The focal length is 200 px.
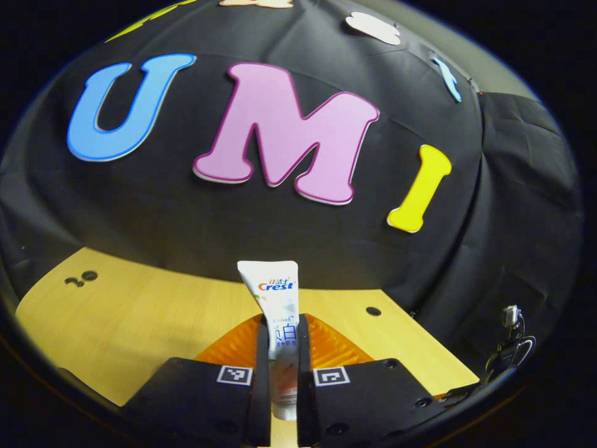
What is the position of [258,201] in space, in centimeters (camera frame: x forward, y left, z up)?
(42.0, 8.6, 5.4)

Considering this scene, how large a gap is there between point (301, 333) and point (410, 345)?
503 mm

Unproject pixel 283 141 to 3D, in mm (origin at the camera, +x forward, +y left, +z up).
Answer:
(377, 28, 193)

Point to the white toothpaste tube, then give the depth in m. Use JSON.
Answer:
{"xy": [275, 305], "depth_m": 0.115}

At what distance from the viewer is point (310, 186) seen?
43.3 centimetres

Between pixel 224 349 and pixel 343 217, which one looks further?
pixel 343 217

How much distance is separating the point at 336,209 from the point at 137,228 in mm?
489

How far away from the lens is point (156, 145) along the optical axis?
0.963 ft

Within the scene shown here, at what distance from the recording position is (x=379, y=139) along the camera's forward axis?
42.7cm

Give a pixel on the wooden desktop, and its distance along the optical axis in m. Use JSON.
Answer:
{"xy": [137, 323], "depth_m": 0.244}

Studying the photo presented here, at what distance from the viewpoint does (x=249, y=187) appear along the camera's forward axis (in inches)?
15.78

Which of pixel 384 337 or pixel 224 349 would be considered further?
pixel 384 337

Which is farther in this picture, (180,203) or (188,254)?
(188,254)

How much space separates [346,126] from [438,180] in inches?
14.61

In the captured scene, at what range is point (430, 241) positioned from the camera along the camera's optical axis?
613 millimetres

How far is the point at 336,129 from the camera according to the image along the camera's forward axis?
0.392m

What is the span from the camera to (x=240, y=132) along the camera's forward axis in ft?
1.125

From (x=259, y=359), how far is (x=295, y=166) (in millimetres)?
398

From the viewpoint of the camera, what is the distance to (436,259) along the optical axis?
2.203ft
